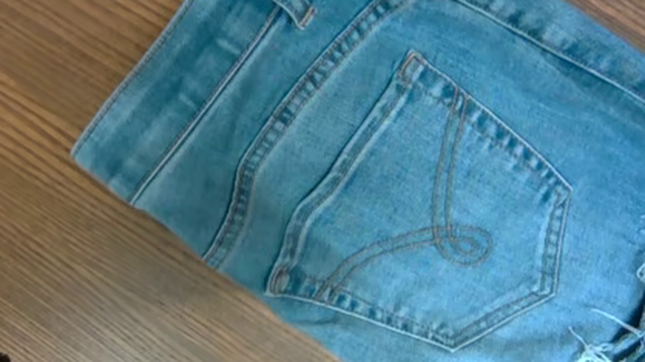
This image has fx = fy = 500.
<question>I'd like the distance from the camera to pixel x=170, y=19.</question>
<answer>I'd say 279 millimetres.</answer>
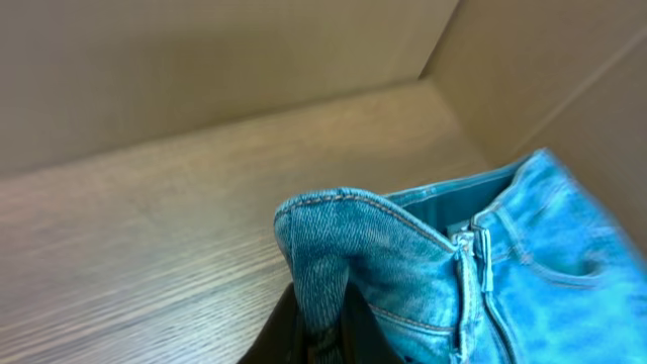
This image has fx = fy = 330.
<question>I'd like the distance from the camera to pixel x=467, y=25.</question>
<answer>I'd say 387 millimetres.</answer>
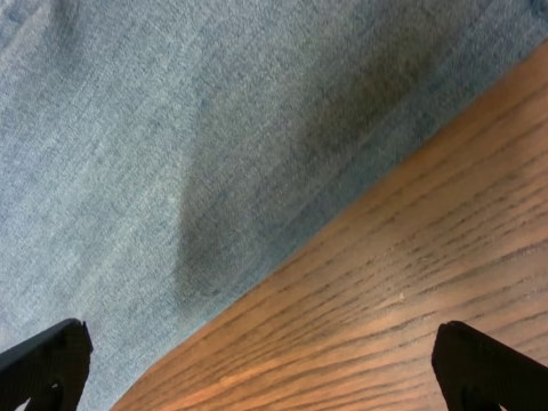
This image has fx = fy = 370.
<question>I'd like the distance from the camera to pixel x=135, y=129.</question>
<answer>I'd say 155 millimetres.</answer>
